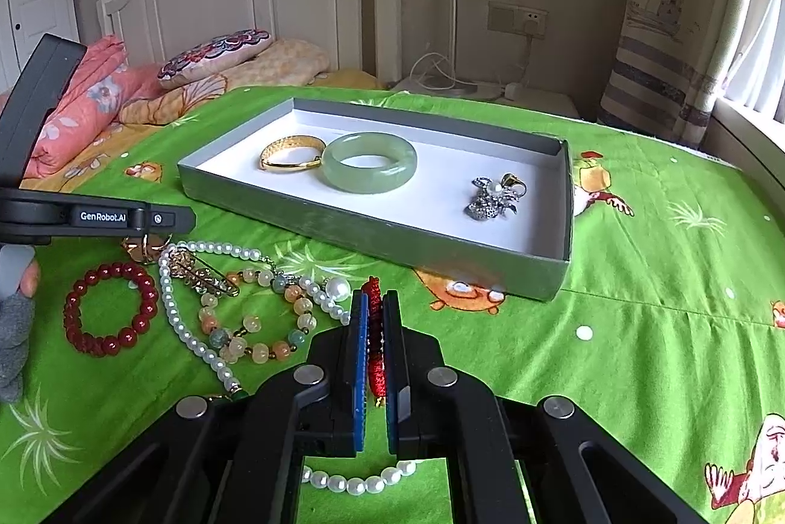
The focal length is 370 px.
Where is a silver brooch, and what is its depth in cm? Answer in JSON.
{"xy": [491, 196], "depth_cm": 26.0}
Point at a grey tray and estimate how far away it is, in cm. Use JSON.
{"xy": [371, 229], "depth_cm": 21.4}
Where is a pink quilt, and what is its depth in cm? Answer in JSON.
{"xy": [88, 85], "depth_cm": 85.1}
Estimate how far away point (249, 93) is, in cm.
52.5
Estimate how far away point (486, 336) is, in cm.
17.8
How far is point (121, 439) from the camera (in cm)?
12.3
